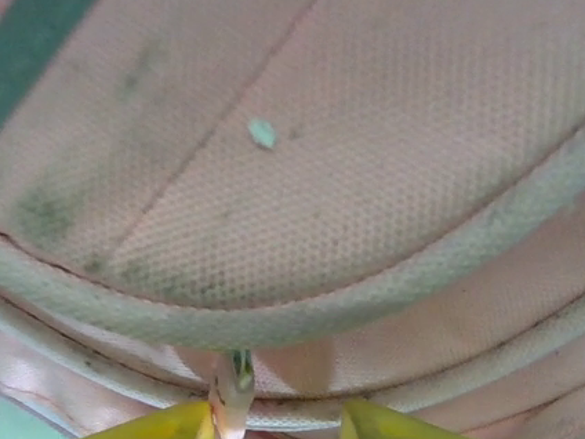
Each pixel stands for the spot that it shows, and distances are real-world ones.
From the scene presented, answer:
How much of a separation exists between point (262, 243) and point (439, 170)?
2.5cm

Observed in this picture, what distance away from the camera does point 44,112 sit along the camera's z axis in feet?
0.24

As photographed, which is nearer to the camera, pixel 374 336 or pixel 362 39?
pixel 362 39

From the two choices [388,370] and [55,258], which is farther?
[388,370]

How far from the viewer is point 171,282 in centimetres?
7.2

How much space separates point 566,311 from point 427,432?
3.6cm

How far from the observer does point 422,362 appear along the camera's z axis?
0.320 ft

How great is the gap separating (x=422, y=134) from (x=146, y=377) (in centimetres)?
6.6

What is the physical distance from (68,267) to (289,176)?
32 millimetres

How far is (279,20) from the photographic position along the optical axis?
2.86 inches

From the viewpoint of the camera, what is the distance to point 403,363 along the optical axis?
9.8 cm

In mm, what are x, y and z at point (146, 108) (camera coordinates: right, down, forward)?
(-20, -15, 73)

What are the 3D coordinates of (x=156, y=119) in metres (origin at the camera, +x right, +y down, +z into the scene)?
(-0.018, -0.013, 0.073)

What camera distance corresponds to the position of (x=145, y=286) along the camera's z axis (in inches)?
2.84

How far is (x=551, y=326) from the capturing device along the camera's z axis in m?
0.10

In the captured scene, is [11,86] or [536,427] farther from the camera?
[536,427]

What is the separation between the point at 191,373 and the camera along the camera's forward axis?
9.6 cm

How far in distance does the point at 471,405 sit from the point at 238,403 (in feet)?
0.17

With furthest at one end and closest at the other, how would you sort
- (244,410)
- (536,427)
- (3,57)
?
(536,427), (244,410), (3,57)

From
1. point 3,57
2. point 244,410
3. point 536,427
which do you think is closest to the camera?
point 3,57

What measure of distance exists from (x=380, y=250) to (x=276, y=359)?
0.04 metres

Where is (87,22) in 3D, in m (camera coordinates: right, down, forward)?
(-0.027, -0.026, 0.072)

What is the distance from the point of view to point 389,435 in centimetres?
7.9
